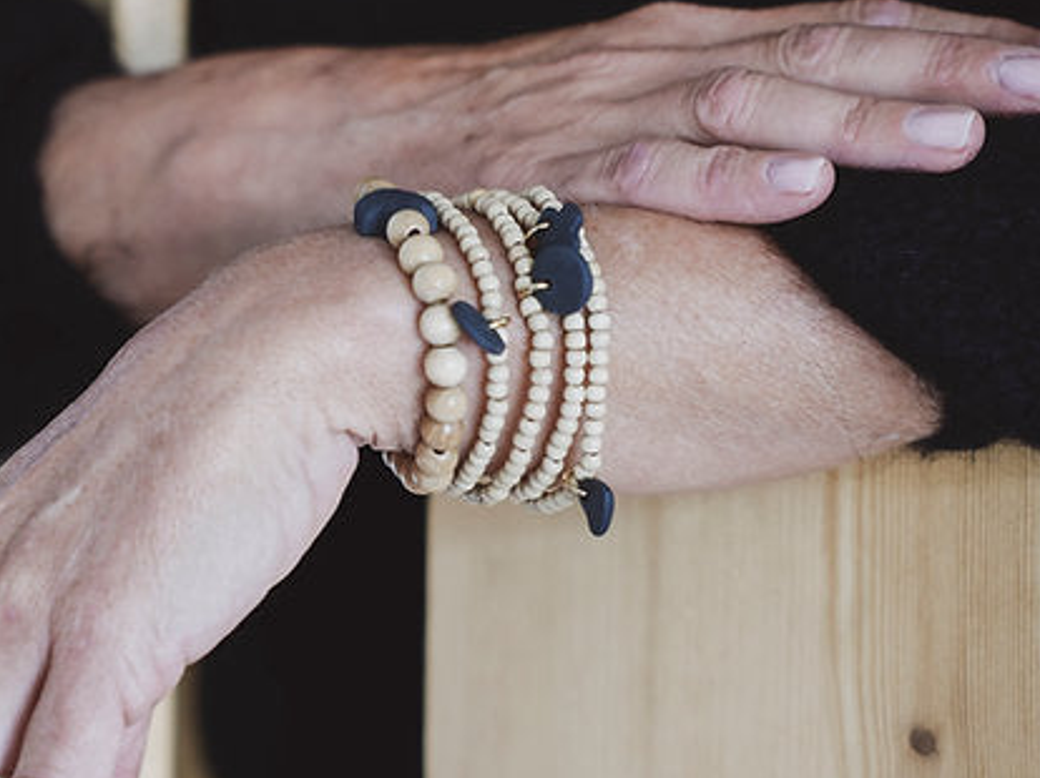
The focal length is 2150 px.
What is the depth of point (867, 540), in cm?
46.1
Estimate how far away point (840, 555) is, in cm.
46.4
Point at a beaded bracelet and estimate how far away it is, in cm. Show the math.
Pixel: (445, 367)
Opposite edges: (465, 194), (546, 510)
Size in pixels = √((546 - 465)² + (510 - 194)²) = 326 px
Actual size ≈ 6.6 cm
Depth = focal length · actual size / size in pixels = 2150 · 6.6 / 326 = 43.5 cm
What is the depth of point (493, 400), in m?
0.429
